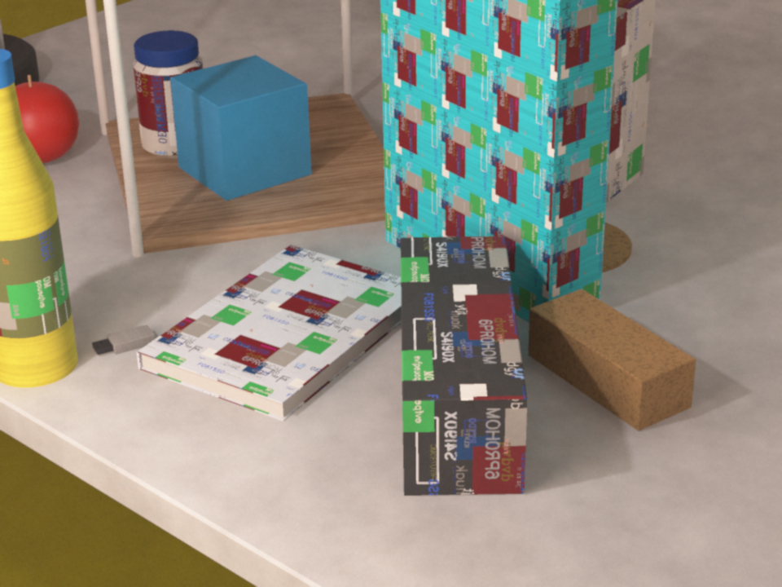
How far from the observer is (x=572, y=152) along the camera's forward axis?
1060 mm

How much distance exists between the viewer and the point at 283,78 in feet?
4.26

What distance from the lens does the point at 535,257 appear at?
3.614ft

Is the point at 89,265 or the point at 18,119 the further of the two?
the point at 89,265

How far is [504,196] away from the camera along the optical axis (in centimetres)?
110.7

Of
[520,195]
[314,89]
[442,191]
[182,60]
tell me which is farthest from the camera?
[314,89]

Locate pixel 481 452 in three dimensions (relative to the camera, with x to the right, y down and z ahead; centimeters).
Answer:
(5.5, 9.6, 94.0)

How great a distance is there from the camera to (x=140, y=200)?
129.5 cm

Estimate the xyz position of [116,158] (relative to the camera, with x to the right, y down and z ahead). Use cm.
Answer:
(-24.2, -11.9, 136.8)

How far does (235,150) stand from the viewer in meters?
1.27

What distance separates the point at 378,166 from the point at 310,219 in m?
0.11

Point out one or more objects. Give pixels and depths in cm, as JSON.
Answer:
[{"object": "box", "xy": [241, 126], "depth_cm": 126.8}]

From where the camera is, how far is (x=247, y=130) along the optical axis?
1273mm

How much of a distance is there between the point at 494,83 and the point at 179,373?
297mm

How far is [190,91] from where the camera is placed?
4.207 feet

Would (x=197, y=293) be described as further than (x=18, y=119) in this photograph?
Yes

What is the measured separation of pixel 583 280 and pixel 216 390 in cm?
27.8

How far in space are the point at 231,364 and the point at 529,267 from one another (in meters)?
0.23
